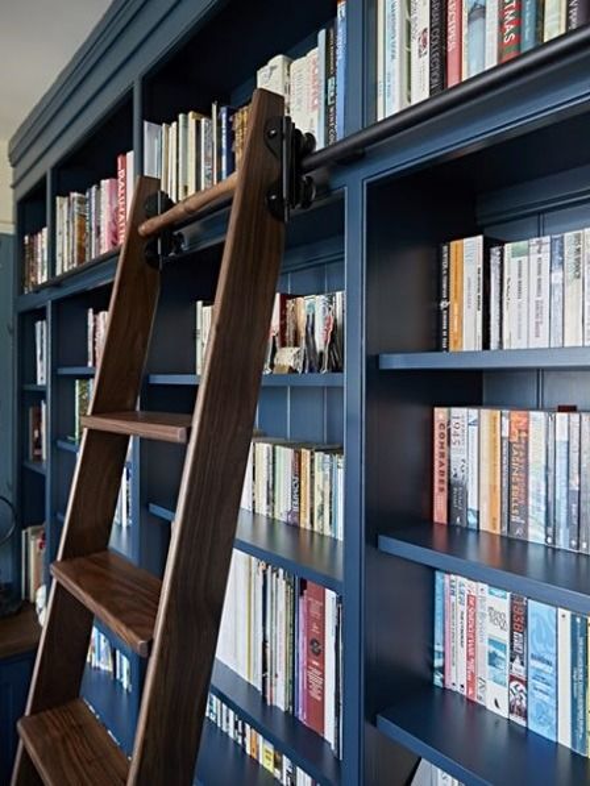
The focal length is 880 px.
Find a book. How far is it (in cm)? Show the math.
Pixel: (543, 669)
Endpoints: (537, 601), (544, 736)
Size in pixels = √((544 - 537)² + (736 - 601)²) = 135 px
True size ≈ 20.1 cm
Distance = focal length · true size / size in pixels = 880 · 20.1 / 135 = 131.0 cm
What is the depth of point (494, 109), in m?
1.168
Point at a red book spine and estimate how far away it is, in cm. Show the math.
Pixel: (315, 657)
Endpoints: (315, 585), (315, 731)
Size in pixels = 731 - 585 = 146 px
True size ≈ 25.9 cm
Distance = focal length · true size / size in pixels = 880 · 25.9 / 146 = 156.1 cm
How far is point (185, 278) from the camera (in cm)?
193.5
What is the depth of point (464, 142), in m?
1.209
